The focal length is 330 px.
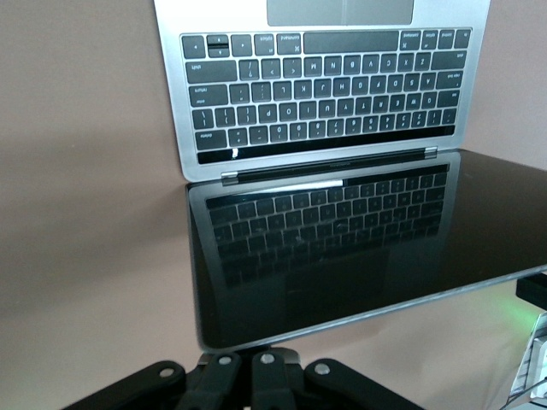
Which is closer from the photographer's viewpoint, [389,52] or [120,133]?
[120,133]

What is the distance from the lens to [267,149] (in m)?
0.31

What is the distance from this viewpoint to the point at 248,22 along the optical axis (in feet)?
0.86

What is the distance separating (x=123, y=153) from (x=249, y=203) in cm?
12.0

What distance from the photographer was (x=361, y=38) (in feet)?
0.96

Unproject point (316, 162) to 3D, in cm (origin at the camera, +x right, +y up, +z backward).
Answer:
(4.0, 4.5, -32.7)

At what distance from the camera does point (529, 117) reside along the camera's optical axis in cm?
38.5

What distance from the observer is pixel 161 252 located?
0.32 m

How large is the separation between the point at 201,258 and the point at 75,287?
20.4 cm

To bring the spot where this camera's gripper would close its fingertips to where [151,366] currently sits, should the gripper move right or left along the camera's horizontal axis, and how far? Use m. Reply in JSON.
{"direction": "left", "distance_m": 0.032}

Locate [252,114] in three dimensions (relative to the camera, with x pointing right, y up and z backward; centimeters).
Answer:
(-2.1, 8.3, -29.0)

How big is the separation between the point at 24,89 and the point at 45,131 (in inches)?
1.26

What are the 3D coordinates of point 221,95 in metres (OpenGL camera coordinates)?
(-0.046, 0.095, -0.277)

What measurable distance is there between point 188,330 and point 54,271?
14.8 centimetres

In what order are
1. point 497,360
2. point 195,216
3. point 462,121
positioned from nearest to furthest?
point 195,216 < point 462,121 < point 497,360

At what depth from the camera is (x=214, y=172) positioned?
0.30m

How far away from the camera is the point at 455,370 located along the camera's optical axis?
0.56 meters

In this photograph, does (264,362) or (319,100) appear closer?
(264,362)

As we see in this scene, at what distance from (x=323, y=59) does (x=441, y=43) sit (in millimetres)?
123

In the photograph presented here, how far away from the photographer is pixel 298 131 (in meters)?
0.31

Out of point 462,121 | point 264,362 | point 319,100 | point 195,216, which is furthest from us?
point 462,121

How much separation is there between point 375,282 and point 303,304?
37 millimetres

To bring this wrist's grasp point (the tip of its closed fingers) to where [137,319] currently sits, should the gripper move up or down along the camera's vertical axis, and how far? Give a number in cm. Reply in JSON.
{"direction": "down", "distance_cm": 5.3}

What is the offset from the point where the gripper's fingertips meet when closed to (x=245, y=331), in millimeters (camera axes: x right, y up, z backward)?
(-2, 14, 34)

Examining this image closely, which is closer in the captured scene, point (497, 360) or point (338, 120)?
point (338, 120)

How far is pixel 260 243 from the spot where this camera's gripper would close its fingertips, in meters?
0.05

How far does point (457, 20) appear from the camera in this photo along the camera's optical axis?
310mm
